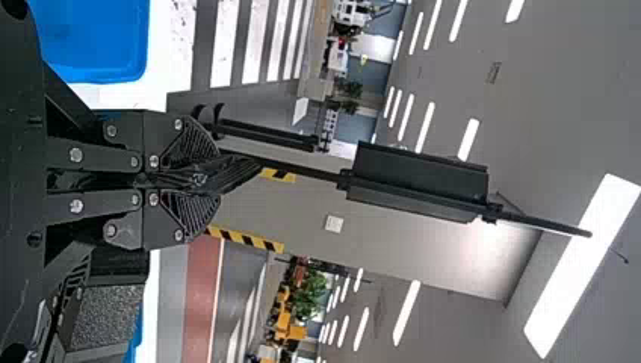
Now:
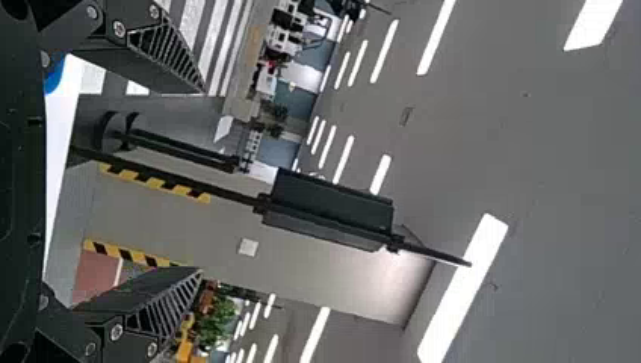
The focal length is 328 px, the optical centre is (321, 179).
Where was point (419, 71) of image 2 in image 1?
[508, 18]
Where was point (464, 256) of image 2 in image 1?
[580, 224]
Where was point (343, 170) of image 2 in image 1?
[425, 140]
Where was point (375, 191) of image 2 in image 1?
[464, 158]
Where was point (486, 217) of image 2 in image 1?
[607, 178]
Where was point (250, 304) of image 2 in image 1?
[339, 279]
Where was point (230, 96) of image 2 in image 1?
[304, 77]
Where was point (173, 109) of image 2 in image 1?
[252, 97]
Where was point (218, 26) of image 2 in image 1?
[286, 9]
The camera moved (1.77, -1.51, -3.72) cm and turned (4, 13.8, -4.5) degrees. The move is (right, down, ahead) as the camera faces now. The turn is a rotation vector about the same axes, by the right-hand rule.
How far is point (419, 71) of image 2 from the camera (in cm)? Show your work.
Match in image 1: (508, 18)
Lens distortion: small
With the camera's turn undone = (508, 18) rotated by (-4, -13.8, 4.5) degrees = (420, 70)
Disparity in x = 420 - 419 = 1 px, too small to triangulate
Depth by eye ≈ 415.0 cm
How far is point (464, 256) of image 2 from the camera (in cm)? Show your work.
Match in image 1: (580, 224)
Lens distortion: small
With the camera's turn undone = (580, 224) rotated by (-4, -13.8, 4.5) degrees = (468, 255)
Disparity in x = 468 - 464 = 4 px, too small to triangulate
Depth by eye ≈ 234.2 cm
